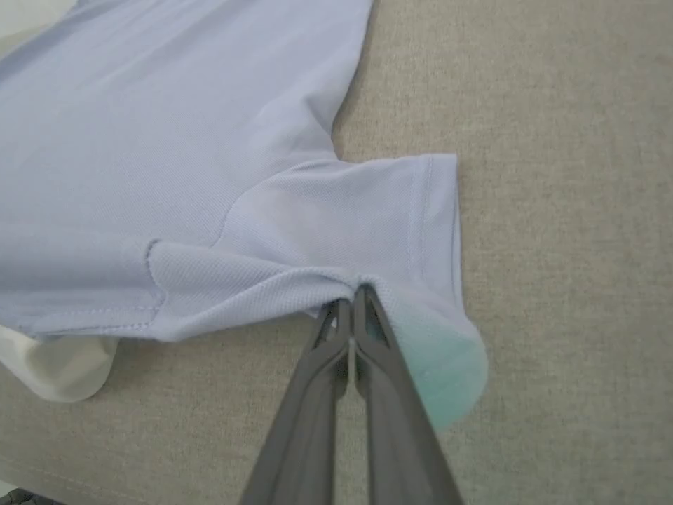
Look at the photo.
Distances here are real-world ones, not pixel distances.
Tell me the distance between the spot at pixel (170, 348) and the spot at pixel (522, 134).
20.9 centimeters.
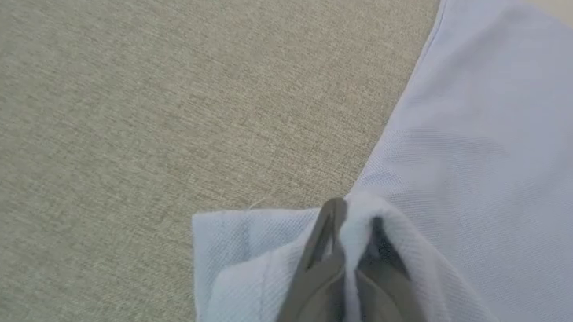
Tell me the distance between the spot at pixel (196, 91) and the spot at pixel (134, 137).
3.5 centimeters.
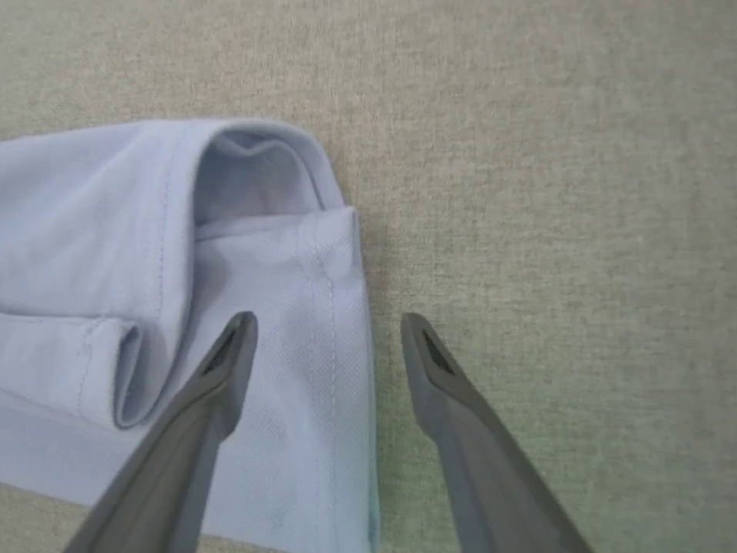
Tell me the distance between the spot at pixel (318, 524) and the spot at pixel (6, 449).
12.9 centimeters.
